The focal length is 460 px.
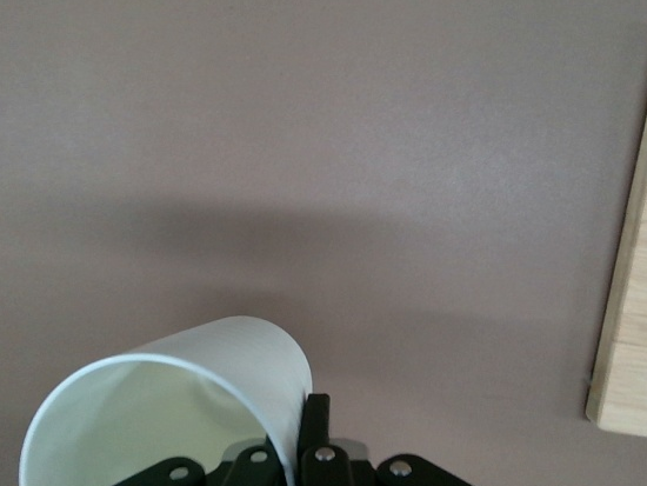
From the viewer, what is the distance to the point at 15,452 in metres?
0.310

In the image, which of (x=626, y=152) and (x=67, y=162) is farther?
(x=67, y=162)

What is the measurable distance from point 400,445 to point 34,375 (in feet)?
0.807

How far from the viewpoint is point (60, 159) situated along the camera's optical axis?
0.288 metres

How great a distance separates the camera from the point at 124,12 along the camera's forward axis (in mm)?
276

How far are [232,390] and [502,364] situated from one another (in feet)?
0.692

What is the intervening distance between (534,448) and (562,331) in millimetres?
77

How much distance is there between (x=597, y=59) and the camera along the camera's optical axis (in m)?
0.254

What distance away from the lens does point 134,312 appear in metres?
0.293

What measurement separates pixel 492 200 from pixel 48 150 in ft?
0.902

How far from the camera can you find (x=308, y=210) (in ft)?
0.908

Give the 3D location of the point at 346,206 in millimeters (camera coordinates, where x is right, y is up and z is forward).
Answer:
(14, 22, 274)

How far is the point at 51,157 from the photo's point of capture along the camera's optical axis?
0.288 meters

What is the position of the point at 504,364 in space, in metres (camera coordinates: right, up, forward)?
(0.111, -0.074, 0.274)

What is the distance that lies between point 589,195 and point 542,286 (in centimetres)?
5.9

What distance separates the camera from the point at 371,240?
275 mm

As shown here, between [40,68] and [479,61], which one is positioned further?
[40,68]

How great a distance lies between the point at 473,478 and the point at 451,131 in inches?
8.54

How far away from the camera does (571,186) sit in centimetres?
26.1

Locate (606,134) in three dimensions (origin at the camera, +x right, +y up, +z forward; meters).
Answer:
(0.162, 0.062, 0.257)

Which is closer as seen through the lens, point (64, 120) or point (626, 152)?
point (626, 152)
